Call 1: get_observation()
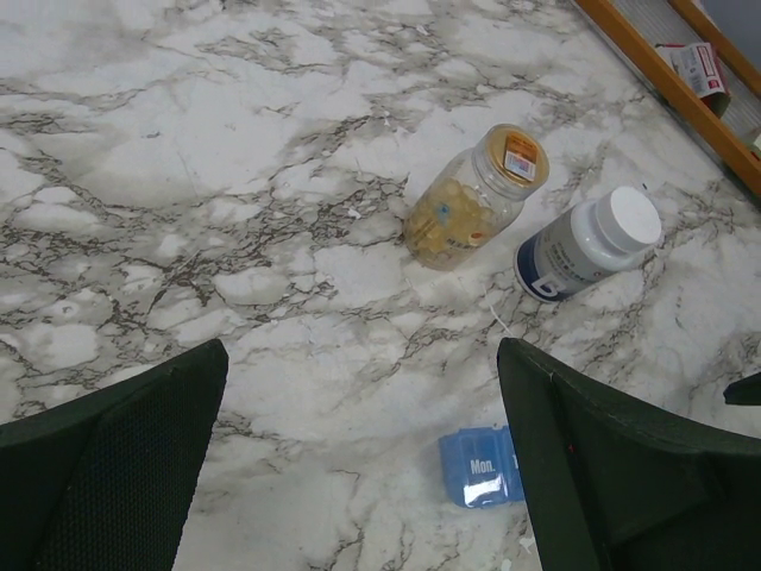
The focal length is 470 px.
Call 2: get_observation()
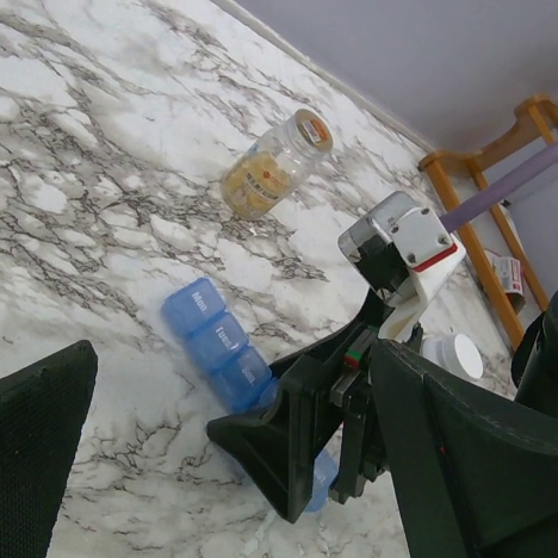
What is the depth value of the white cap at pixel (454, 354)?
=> about 368 mm
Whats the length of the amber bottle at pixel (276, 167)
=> about 103 mm
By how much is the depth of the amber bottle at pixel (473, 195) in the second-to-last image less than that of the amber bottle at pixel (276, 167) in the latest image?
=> 117 mm
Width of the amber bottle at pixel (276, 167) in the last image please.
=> about 48 mm
